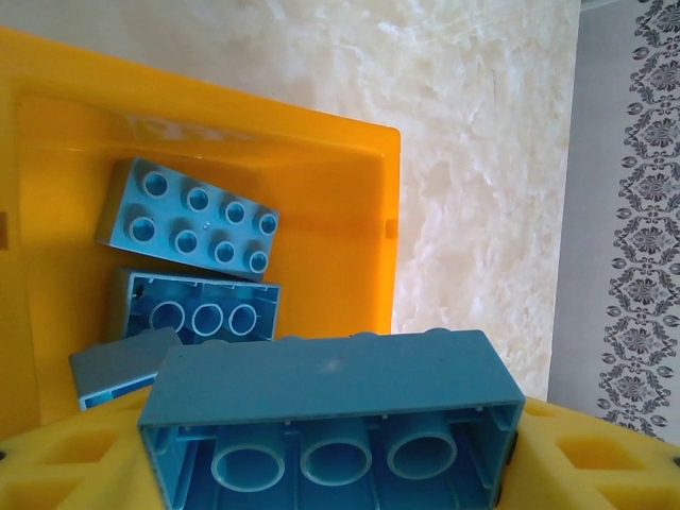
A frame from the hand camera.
Question: Estimate the camera's range to pixel [338, 385]. Report lengths in cm. Return JSON.
Answer: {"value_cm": 7}

Question: Of pixel [494, 368] and pixel [233, 228], which lies nearer to the camera? Return JSON.
Answer: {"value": "pixel [494, 368]"}

Question: In this image, is pixel [202, 422] over 10 centimetres away from the camera? Return JSON.
Answer: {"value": false}

Question: Estimate the distance that separates pixel [642, 381] and pixel [381, 80]. Report lengths in cm. Return JSON.
Answer: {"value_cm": 47}

Question: How much more distant from the viewpoint is pixel [642, 381] than pixel [421, 387]? Report lengths in cm. Return JSON.
Answer: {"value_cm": 41}

Question: Give me the depth of pixel [381, 80]. Report lengths in cm. Return JSON.
Answer: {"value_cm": 25}

